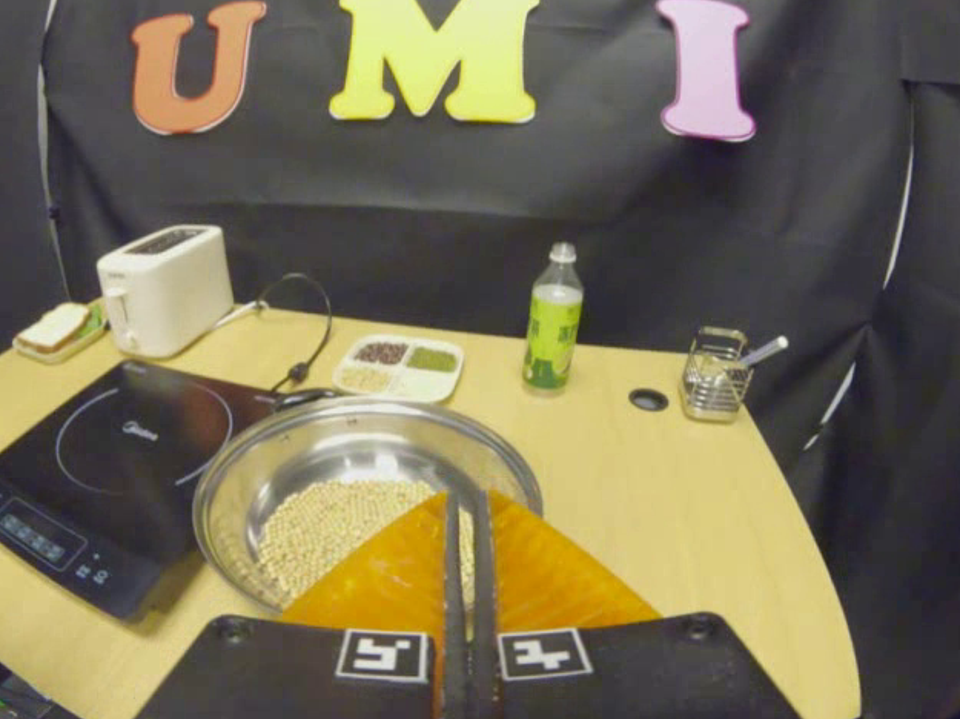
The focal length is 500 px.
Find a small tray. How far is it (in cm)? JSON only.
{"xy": [375, 372], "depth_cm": 64.2}
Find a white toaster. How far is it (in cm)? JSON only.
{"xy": [165, 275], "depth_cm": 60.4}
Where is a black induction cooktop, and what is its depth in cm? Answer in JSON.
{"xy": [82, 495], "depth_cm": 30.7}
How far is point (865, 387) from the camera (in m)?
0.700
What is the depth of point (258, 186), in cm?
85.8
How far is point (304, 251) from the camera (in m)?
0.910
